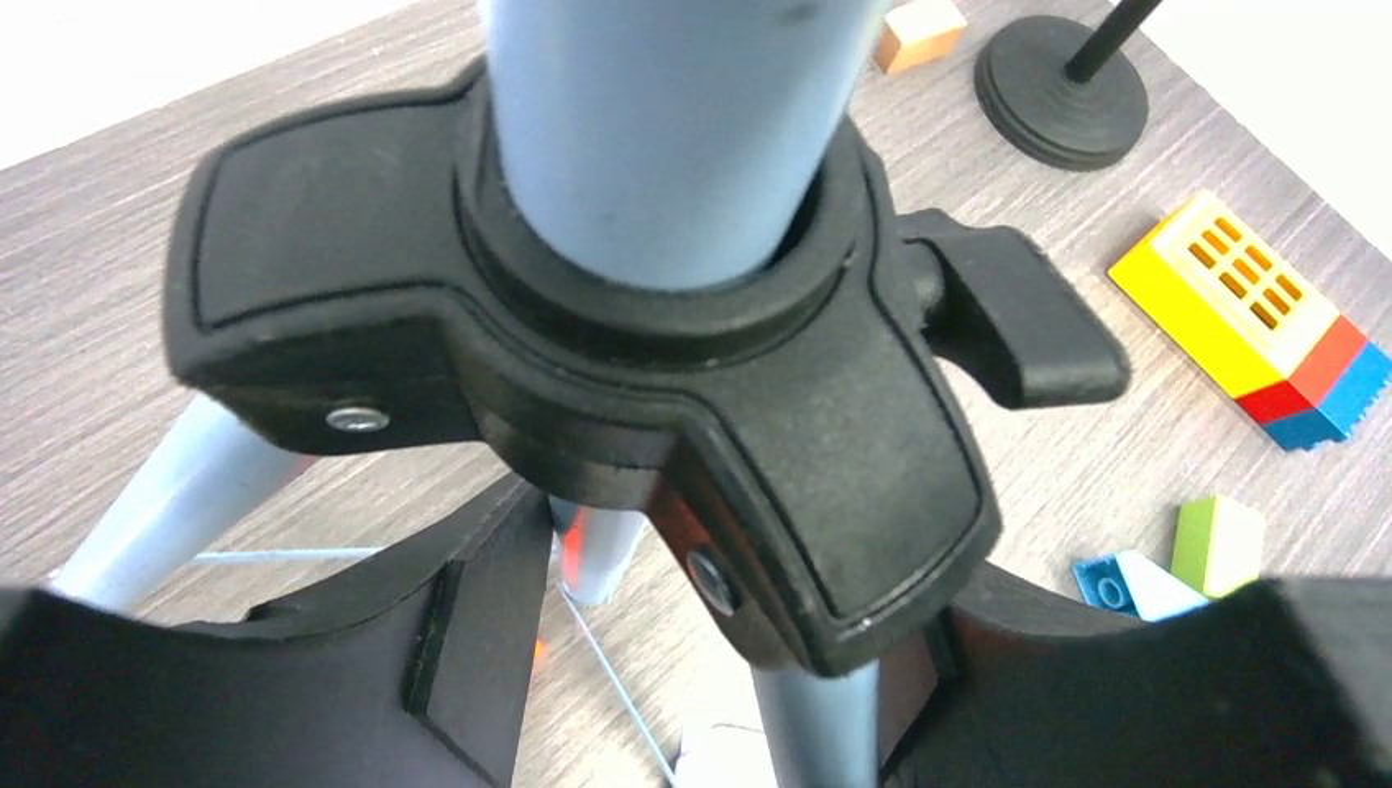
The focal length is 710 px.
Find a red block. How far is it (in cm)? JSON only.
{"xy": [1292, 394], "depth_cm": 36.1}
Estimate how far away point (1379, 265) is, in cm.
44.4
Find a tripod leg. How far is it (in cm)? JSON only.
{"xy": [810, 698], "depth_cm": 8.0}
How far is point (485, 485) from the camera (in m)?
0.30
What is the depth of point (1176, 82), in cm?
47.1
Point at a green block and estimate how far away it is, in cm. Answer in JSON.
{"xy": [1220, 529], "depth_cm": 33.1}
